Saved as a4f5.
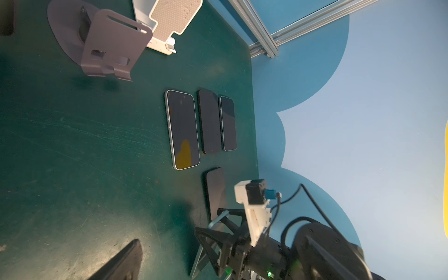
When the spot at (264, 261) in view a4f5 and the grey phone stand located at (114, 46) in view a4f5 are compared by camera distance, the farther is the spot at (264, 261) in view a4f5.
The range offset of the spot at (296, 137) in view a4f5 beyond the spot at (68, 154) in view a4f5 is 425 mm.
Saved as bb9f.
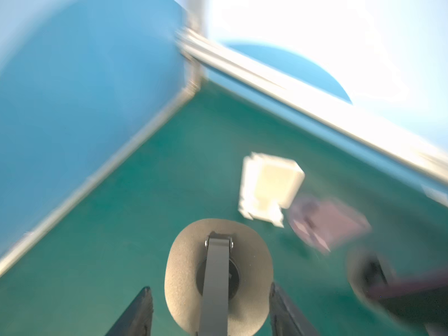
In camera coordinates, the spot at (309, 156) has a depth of 426 mm.
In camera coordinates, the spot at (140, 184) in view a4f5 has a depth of 254 mm.
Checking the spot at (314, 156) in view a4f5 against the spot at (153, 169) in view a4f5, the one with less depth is the spot at (153, 169) in view a4f5.
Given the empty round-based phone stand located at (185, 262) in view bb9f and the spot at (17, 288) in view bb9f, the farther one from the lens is the spot at (17, 288) in view bb9f.
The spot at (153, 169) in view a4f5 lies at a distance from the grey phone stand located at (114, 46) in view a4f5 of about 168 mm.
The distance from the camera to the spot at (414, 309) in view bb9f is 224 mm.
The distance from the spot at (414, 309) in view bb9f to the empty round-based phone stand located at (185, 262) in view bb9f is 281 mm.
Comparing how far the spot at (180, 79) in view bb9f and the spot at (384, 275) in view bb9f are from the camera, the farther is the spot at (180, 79) in view bb9f.
